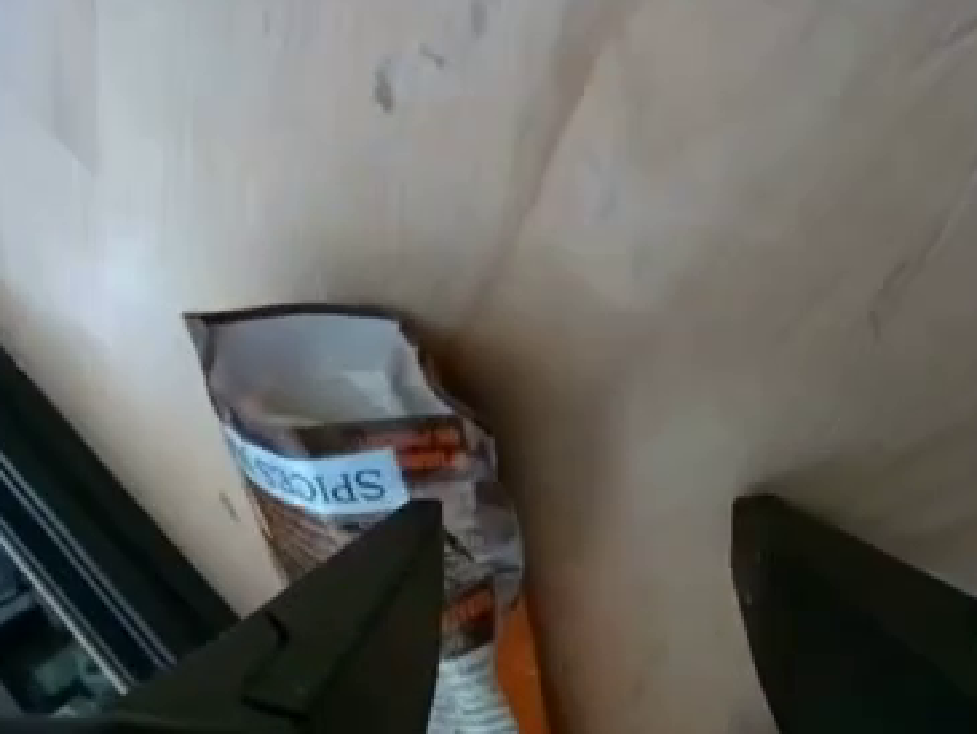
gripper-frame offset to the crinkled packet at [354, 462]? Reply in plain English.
32 mm to the left, 1 mm up and 17 mm forward, gripper frame.
